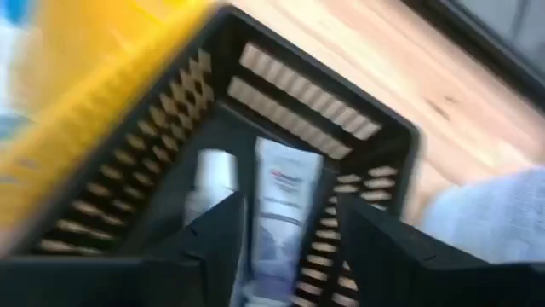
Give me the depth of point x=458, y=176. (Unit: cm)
Depth: 20.8 centimeters.
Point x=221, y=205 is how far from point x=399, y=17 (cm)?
Close to 24.9 centimeters.
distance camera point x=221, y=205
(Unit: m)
Close to 0.090 meters.
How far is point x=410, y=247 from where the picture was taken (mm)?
Roughly 64 millimeters.
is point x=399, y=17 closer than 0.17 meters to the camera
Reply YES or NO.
NO
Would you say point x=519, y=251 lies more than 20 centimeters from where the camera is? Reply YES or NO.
NO
